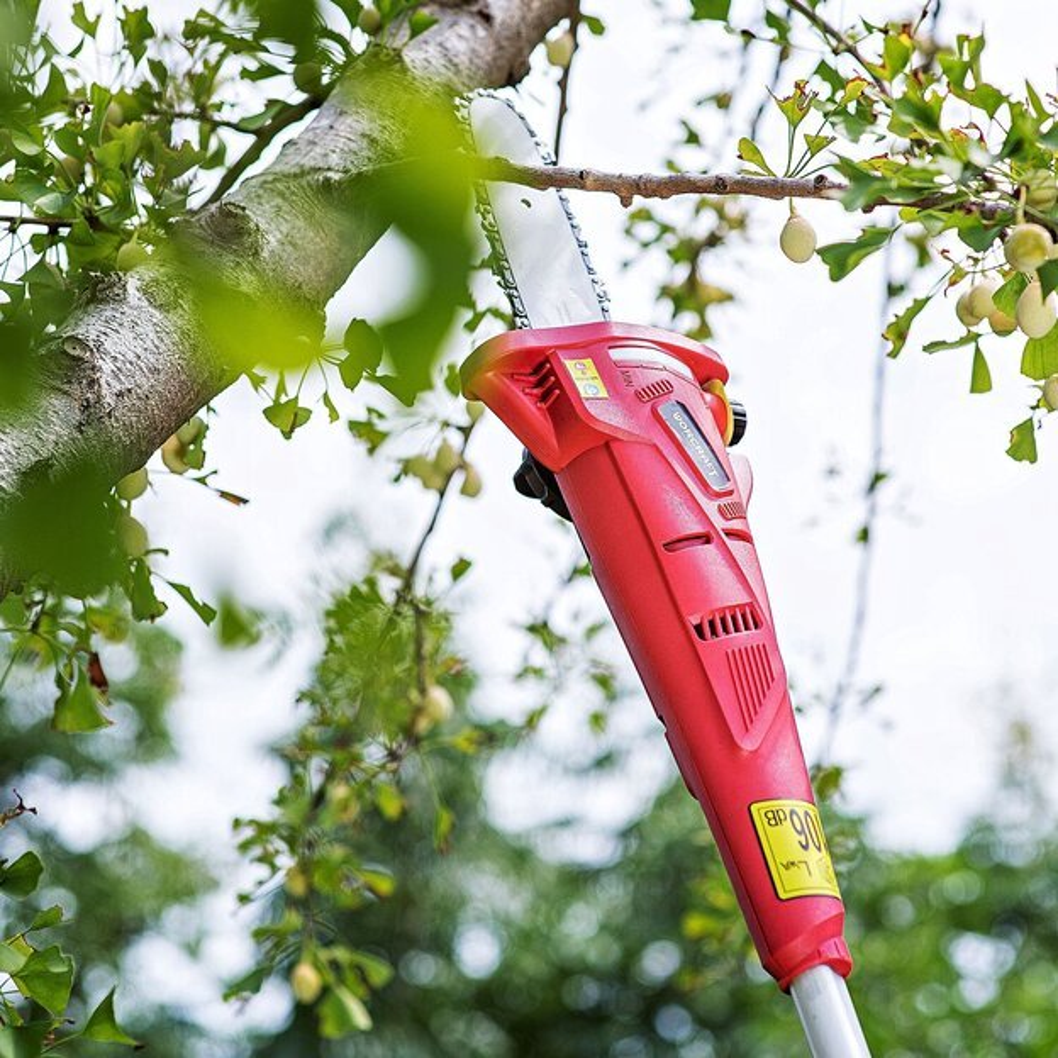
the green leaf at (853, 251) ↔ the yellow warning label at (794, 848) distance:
0.32 m.
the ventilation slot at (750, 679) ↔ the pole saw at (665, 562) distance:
0.08 m.
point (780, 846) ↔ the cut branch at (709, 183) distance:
0.35 m.
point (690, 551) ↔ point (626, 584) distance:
0.04 m.
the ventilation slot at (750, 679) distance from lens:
1.24 m.
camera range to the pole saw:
1.24 m.
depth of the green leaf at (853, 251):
1.10 m.
